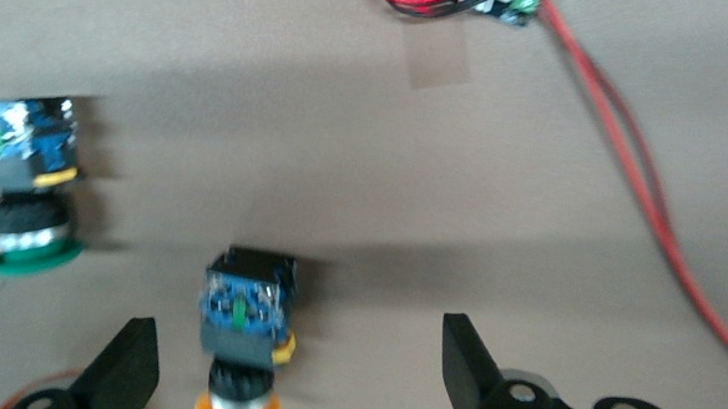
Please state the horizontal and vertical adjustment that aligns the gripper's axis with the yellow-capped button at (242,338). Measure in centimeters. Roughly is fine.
Move the gripper 3 centimeters to the left and 2 centimeters down.
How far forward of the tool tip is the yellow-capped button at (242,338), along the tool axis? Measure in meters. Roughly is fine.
It's 0.04 meters.
